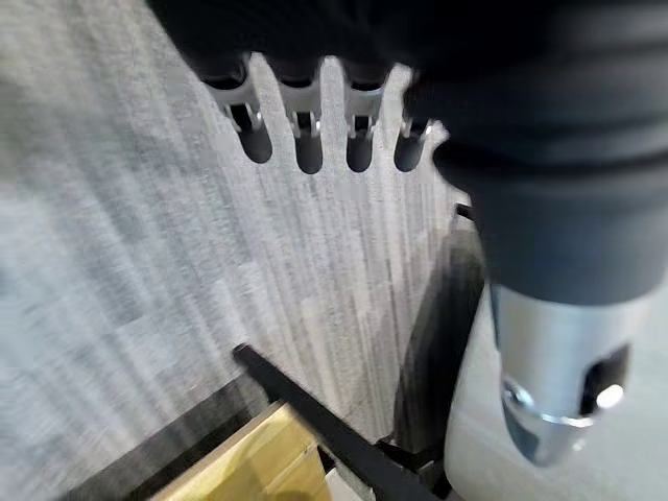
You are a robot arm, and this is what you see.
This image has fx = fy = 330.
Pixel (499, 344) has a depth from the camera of 7.6 cm.
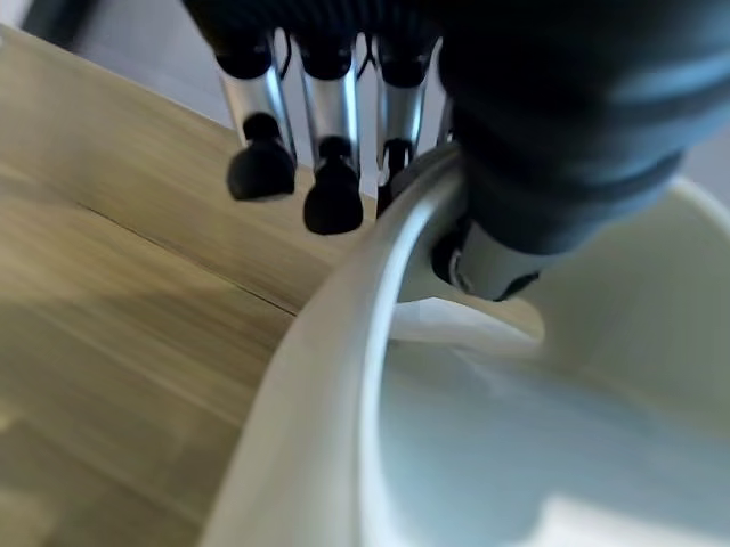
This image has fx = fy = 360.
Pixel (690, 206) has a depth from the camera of 12.0 cm.
